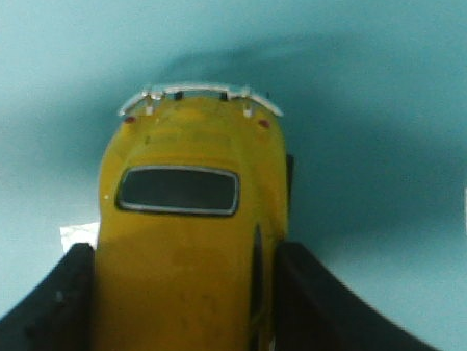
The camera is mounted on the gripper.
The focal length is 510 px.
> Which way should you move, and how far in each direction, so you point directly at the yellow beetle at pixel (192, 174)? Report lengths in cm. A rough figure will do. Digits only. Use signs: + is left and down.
[+0, -3]
